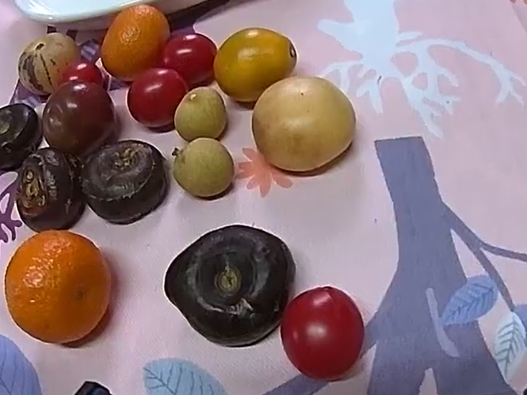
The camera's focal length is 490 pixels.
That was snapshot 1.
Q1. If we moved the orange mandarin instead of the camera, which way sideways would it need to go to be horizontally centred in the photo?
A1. Right.

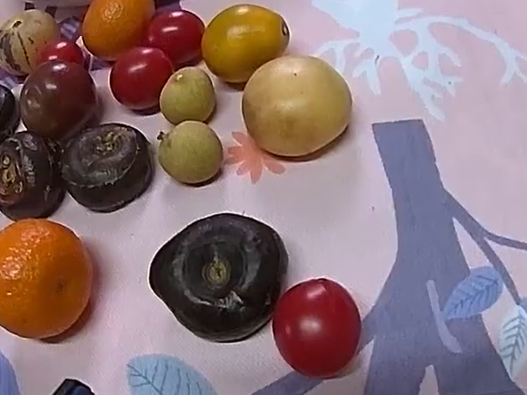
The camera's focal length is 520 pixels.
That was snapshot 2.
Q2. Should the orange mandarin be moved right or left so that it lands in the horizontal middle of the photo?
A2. Right.

